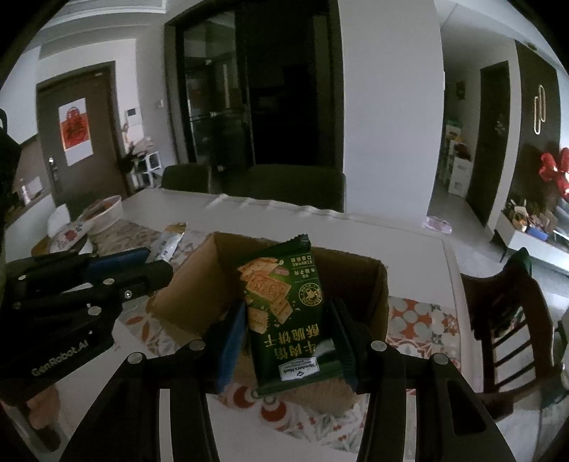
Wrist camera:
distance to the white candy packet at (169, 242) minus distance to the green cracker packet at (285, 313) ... 1.1 inches
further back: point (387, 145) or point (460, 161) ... point (460, 161)
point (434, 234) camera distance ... 20.7 inches
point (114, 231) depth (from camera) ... 25.4 inches
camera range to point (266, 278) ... 4.7 inches
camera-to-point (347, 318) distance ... 3.7 inches
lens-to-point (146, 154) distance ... 67.7 inches
